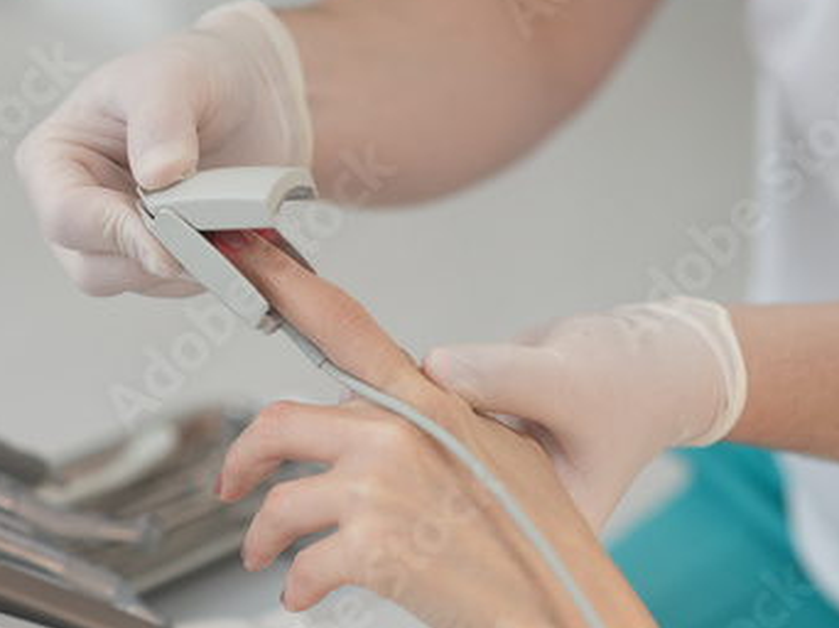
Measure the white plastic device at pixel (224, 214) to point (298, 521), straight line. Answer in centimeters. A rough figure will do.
11 cm
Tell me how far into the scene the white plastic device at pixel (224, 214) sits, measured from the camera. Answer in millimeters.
700 mm
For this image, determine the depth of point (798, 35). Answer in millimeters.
955 mm
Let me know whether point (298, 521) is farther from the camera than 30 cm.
yes
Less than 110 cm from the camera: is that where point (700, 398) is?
yes
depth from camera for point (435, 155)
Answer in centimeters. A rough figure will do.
94 cm
